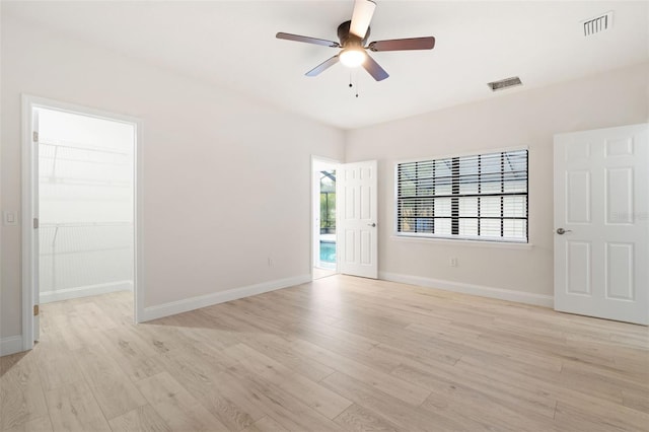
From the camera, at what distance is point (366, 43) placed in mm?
2748

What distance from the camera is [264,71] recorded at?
3400 mm

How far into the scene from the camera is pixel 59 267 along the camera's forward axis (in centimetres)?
408

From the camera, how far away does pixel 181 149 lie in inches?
139

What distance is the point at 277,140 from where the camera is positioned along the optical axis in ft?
15.1

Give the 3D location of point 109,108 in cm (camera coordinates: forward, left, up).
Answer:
(301, 221, 111)

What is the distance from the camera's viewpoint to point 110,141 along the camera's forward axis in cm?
452

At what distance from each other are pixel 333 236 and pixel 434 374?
754 cm

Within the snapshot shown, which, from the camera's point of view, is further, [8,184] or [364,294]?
[364,294]

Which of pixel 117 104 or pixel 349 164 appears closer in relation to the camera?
pixel 117 104

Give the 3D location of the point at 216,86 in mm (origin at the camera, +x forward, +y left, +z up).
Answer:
(3822, 1405, 1682)

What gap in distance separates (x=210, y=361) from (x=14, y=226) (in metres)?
2.08

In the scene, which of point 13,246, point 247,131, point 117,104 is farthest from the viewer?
point 247,131

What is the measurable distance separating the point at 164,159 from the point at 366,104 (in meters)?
2.88

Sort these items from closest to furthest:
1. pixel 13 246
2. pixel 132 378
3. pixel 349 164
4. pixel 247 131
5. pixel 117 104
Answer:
pixel 132 378, pixel 13 246, pixel 117 104, pixel 247 131, pixel 349 164

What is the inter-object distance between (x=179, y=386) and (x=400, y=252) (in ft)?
12.6

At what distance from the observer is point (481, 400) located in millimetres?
1896

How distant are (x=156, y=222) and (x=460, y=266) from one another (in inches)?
164

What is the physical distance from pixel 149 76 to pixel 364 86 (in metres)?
2.53

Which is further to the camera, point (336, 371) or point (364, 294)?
point (364, 294)

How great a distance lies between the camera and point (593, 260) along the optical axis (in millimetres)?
3387

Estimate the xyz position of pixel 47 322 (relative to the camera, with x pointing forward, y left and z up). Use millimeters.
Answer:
(3207, 3028, -1168)

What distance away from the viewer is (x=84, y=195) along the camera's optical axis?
4.34m
